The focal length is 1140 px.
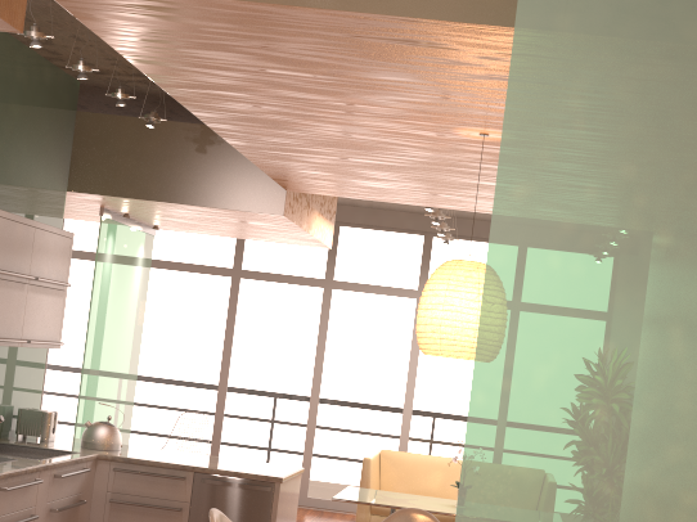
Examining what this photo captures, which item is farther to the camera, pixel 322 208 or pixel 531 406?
pixel 322 208

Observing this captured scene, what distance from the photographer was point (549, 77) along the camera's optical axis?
248cm

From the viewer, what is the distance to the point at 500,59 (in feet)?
13.0

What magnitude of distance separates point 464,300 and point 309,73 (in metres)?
1.19

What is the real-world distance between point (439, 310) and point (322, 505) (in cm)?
759

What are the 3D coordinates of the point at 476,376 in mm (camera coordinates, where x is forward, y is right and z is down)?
(2439, 277, 249)

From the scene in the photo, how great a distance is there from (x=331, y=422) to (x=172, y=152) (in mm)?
4900

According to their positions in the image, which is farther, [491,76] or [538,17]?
[491,76]

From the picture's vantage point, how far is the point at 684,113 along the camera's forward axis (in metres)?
2.43

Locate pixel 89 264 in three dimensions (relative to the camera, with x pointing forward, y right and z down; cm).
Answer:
(1276, -284, 5)

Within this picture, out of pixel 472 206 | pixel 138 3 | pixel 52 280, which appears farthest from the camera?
pixel 472 206

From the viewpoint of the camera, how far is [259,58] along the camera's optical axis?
440 centimetres

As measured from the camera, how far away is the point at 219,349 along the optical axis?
1247 cm

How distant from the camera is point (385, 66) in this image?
425cm

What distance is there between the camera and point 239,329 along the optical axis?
12460 millimetres

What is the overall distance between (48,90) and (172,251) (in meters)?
4.98

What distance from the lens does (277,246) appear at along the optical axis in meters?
12.5

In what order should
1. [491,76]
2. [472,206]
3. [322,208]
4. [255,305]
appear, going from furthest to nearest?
[255,305]
[322,208]
[472,206]
[491,76]

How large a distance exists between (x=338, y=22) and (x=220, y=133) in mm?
2396

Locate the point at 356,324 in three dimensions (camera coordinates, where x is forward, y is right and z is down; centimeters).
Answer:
(1229, 9, 69)

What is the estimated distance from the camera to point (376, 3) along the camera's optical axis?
143 inches

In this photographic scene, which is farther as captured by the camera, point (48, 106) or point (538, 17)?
point (48, 106)

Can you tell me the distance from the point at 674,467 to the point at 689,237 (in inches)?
19.5
